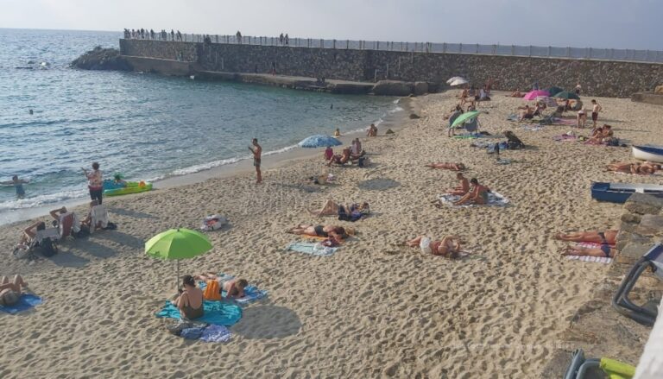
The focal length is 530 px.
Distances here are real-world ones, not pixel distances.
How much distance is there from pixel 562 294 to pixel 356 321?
3185 millimetres

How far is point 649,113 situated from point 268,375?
27027 mm

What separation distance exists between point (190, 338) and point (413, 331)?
3198 mm

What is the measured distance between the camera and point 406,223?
12.1 metres

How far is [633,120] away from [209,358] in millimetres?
24335

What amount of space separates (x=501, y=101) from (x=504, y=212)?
22203mm

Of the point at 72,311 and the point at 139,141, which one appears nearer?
the point at 72,311

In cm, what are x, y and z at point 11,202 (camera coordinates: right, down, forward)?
(-996, 40, 1652)

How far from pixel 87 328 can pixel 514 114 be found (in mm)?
23761

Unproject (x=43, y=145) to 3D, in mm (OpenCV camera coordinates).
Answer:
(-14302, -2187, 26344)

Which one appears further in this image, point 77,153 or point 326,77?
point 326,77

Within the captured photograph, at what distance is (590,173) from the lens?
1521cm

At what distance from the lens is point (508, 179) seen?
15219 mm

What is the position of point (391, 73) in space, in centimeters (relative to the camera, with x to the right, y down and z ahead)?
(518, -999, 4581)

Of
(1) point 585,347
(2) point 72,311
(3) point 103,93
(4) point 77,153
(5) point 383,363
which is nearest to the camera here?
(1) point 585,347

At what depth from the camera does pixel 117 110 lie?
124 ft

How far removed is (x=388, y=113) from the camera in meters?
34.4

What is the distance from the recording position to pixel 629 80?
34.1 m

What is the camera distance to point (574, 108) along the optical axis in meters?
27.2

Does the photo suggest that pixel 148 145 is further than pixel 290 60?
No

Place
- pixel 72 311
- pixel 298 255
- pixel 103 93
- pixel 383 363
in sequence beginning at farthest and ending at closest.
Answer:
1. pixel 103 93
2. pixel 298 255
3. pixel 72 311
4. pixel 383 363

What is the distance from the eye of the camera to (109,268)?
1044cm

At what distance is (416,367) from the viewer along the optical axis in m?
6.70
